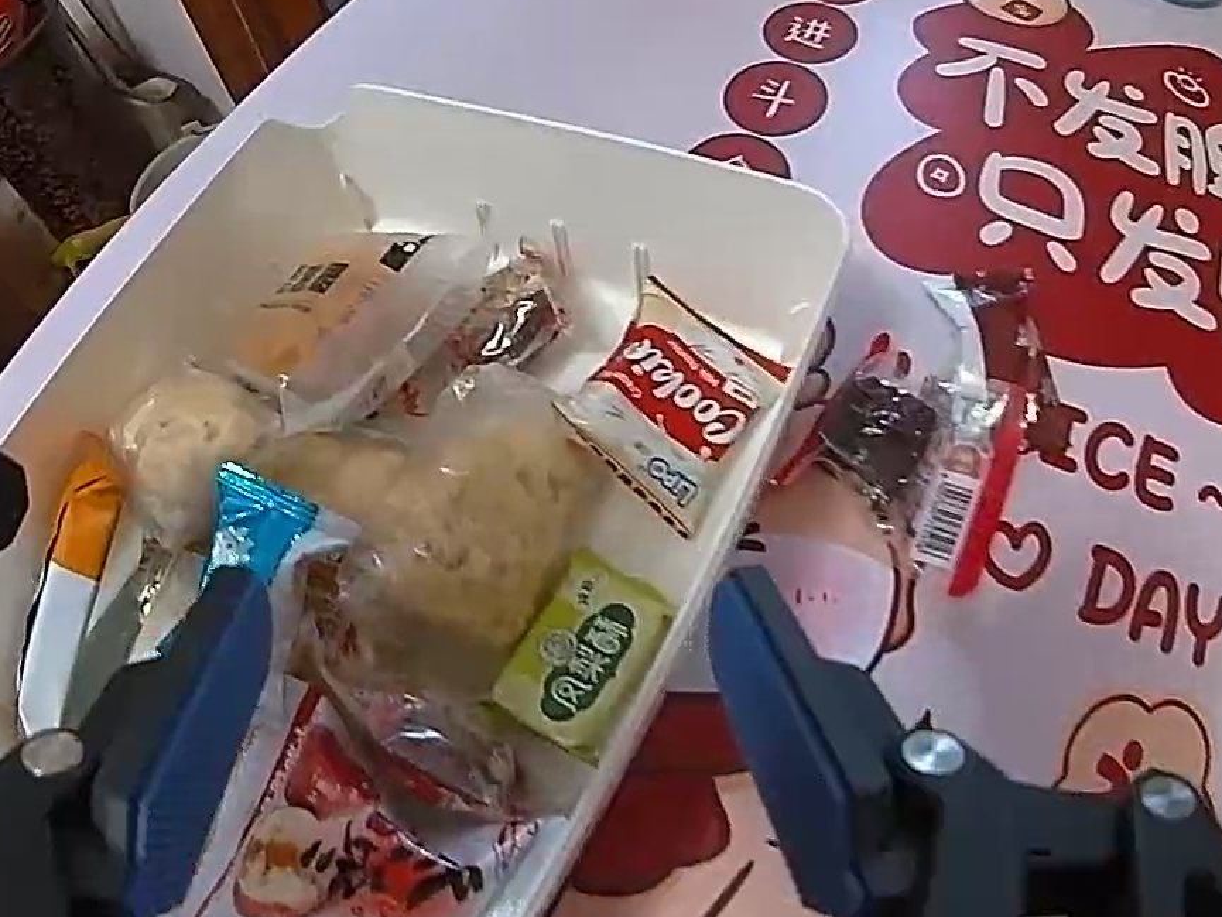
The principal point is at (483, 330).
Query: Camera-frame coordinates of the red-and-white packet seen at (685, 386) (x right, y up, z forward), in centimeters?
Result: (7.3, -1.1, 31.4)
